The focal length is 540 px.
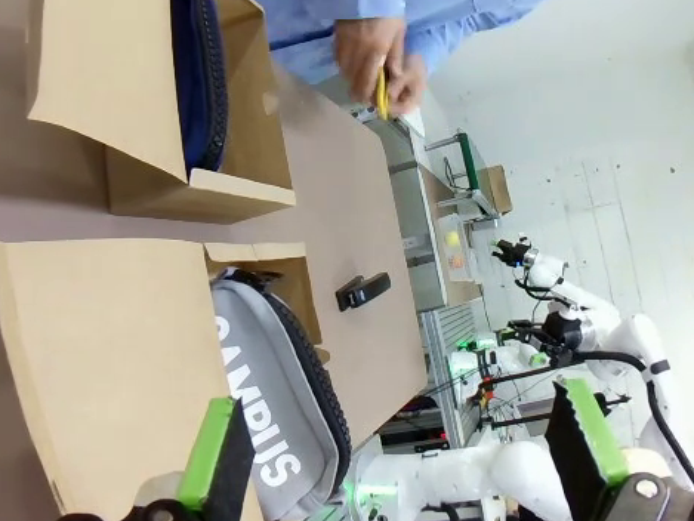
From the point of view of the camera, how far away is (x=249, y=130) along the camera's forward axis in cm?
57.4

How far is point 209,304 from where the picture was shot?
0.380 meters

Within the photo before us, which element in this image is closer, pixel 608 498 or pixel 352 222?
pixel 608 498

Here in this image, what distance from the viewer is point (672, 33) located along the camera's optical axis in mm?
3518

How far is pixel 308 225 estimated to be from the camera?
0.787 metres

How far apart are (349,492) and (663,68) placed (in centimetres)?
448.5

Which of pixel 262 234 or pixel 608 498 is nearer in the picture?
pixel 608 498

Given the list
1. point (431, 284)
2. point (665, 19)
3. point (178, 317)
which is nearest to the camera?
point (178, 317)

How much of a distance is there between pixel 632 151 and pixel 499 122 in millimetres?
1181

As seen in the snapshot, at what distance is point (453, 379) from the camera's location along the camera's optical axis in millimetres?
2166

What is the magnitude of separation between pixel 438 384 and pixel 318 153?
1.488 meters

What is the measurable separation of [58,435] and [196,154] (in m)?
0.260

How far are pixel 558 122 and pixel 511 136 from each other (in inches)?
17.05

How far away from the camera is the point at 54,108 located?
0.758 feet

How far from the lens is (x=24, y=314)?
21.5 centimetres

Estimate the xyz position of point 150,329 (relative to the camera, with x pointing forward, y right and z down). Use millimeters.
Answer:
(304, -118, 41)

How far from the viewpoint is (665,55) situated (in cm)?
386.4

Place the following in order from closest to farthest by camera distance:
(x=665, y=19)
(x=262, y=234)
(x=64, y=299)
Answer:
(x=64, y=299) < (x=262, y=234) < (x=665, y=19)

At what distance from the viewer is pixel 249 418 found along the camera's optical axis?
0.388 meters

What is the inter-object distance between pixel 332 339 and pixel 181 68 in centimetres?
46.8

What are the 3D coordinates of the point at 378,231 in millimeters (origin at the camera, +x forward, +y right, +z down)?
(1081, 62, -58)

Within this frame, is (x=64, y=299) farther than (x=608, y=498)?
Yes

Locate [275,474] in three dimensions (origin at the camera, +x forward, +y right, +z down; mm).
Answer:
(376, -54, 159)
